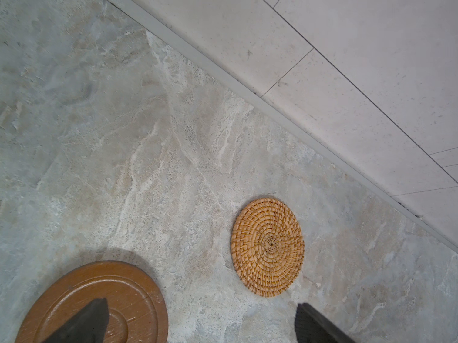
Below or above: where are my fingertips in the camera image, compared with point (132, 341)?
Above.
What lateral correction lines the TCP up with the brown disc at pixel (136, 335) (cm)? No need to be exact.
Left by 6 centimetres.
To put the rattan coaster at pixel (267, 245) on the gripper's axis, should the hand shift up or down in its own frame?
Down.
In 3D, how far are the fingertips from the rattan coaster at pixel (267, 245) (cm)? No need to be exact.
17 centimetres.
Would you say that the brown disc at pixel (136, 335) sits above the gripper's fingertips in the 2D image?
No.
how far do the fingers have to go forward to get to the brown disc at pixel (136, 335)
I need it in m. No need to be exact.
0.05 metres.
